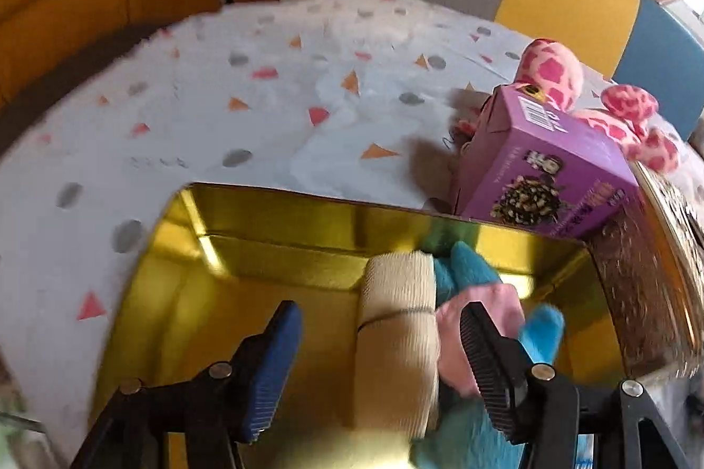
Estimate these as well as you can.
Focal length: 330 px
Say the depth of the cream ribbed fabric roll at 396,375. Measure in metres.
Roughly 0.144 metres

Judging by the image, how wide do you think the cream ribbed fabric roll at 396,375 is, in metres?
Roughly 0.042 metres

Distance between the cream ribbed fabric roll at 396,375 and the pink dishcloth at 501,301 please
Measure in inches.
Roughly 2.6 inches

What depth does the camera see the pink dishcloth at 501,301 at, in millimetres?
Roughly 159 millimetres

